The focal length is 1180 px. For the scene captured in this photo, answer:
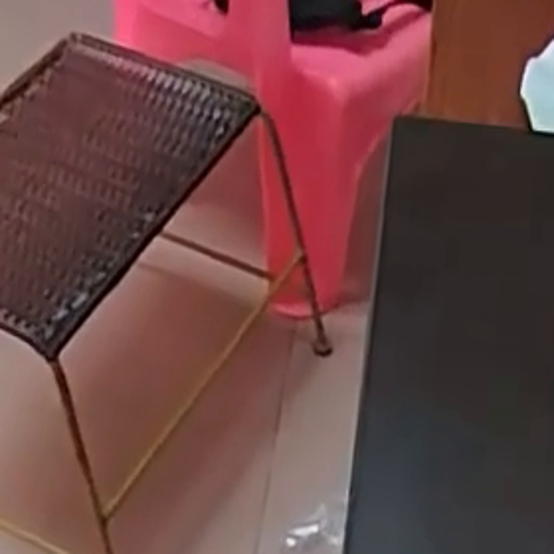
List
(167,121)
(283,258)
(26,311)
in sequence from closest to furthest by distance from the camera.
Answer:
1. (26,311)
2. (167,121)
3. (283,258)

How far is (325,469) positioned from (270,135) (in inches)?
13.14

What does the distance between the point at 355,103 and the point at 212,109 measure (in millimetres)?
158

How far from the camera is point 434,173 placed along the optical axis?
1.557 feet

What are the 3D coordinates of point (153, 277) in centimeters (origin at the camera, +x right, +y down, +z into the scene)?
(-15.0, 0.1, 144.8)

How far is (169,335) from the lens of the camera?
4.893ft

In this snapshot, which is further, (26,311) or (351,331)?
(351,331)

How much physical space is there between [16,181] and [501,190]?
25.10 inches

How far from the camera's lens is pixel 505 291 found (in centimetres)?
45.4

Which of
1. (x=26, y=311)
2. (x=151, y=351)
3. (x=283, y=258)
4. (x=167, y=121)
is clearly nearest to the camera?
(x=26, y=311)

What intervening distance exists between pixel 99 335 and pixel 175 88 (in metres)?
0.531

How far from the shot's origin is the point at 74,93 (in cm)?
109.8

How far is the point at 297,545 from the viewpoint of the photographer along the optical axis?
3.743 ft

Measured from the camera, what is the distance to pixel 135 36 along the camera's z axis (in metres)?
1.295

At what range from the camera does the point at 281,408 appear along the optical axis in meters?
1.201

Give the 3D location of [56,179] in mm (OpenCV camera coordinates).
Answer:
(-190, -84, 1018)

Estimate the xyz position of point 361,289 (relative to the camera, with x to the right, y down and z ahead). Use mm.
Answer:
(95, 14, 1328)

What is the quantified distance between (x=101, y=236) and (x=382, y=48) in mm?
352

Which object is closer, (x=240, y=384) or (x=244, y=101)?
(x=244, y=101)

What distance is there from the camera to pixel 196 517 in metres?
1.117

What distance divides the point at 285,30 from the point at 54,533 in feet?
1.651

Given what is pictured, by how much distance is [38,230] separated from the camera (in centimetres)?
99.8

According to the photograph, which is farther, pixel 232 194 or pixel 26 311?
pixel 232 194
